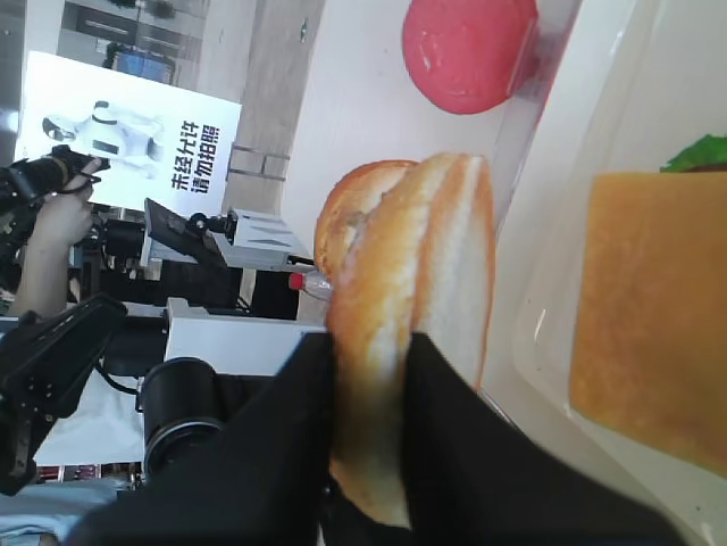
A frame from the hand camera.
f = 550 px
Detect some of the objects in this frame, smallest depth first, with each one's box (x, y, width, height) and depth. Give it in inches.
green lettuce leaf: [660, 134, 67, 39], 7.8 in
white plastic tray: [513, 0, 214, 544], 9.8 in
red round object: [402, 0, 135, 114], 11.9 in
white plastic tray: [281, 0, 299, 250], 21.3 in
red round object: [289, 273, 15, 17], 43.3 in
plastic bottle with red cap: [289, 271, 44, 30], 43.4 in
white sign: [16, 51, 225, 165], 107.4 in

